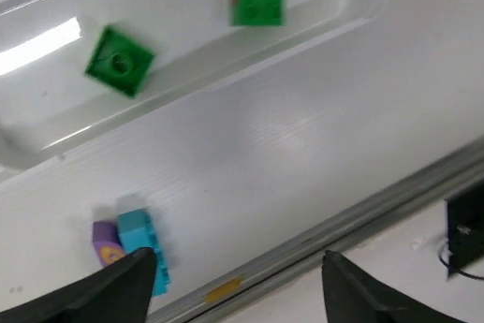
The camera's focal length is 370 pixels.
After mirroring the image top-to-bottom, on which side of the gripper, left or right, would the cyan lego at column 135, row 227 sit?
left
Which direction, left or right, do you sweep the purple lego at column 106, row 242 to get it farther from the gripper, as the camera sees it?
left
